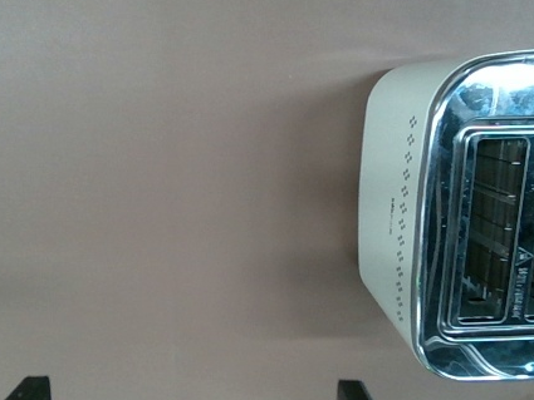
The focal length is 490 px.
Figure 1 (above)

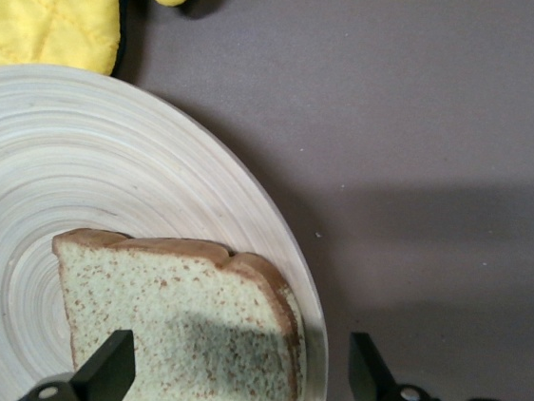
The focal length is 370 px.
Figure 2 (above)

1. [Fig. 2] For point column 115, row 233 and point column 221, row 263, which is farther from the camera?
Comparing point column 221, row 263 and point column 115, row 233, the more distant object is point column 115, row 233.
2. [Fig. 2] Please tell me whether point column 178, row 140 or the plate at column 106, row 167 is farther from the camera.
Comparing point column 178, row 140 with the plate at column 106, row 167, the object at greater depth is the plate at column 106, row 167.
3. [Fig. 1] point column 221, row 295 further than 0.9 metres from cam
No
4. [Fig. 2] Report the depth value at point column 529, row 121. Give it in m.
Point column 529, row 121 appears at a camera distance of 0.173 metres.
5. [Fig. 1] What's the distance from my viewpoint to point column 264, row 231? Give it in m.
The depth of point column 264, row 231 is 0.529 metres.
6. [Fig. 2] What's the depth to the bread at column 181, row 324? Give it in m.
The z-distance from the camera to the bread at column 181, row 324 is 0.177 metres.
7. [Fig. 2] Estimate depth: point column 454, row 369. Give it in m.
The distance between the lens and point column 454, row 369 is 0.194 metres.
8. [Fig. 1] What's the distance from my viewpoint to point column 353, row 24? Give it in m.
Point column 353, row 24 appears at a camera distance of 0.492 metres.
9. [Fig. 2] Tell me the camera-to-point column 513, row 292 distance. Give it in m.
Point column 513, row 292 sits 0.183 metres from the camera.
